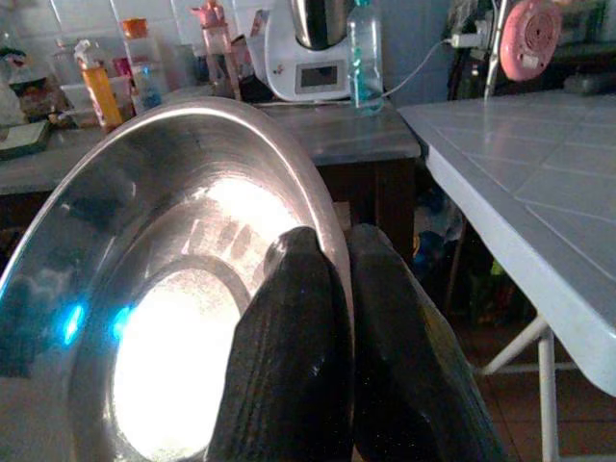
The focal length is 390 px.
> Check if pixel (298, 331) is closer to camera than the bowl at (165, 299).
Yes.
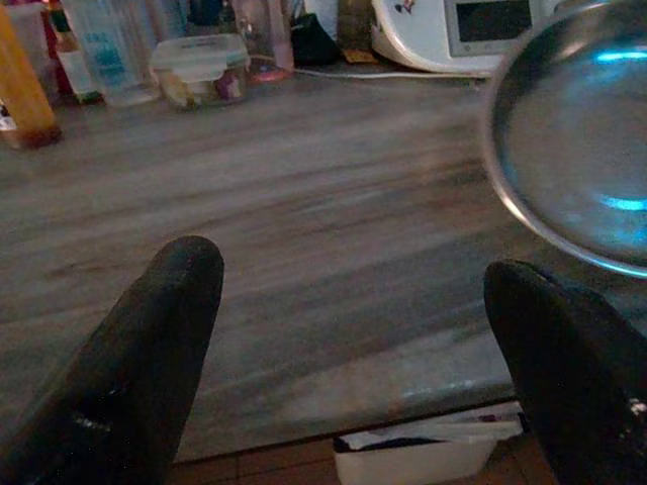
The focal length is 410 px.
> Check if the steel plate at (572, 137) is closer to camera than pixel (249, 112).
Yes.
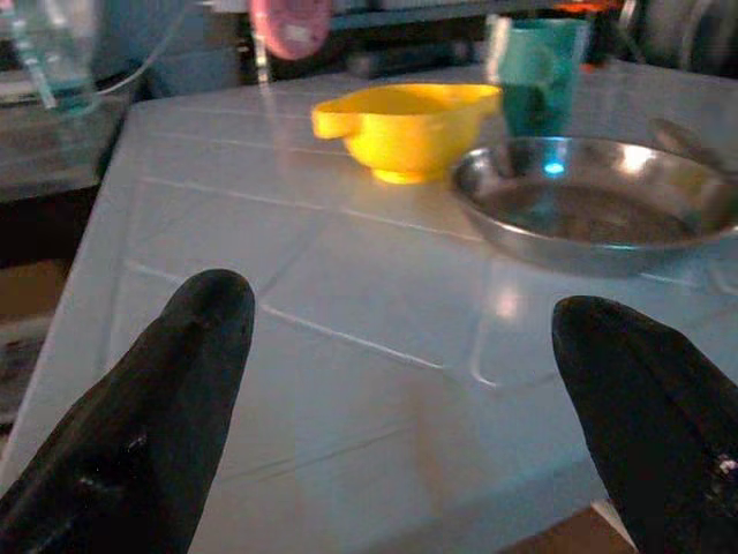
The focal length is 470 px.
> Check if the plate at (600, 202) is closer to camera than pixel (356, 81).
Yes.
